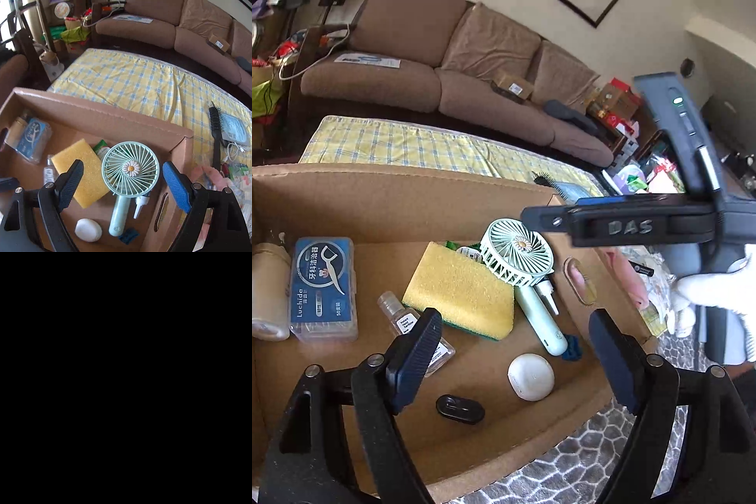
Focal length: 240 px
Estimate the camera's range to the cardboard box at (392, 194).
19.8 cm
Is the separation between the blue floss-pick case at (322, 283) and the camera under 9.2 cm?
no
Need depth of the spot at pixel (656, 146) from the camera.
216.7 cm
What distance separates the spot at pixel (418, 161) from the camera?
36.4 cm
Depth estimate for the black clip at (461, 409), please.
15.4 cm
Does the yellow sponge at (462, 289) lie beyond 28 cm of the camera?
no
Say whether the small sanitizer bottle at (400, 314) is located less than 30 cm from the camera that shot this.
yes
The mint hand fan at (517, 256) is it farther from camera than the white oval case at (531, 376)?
yes
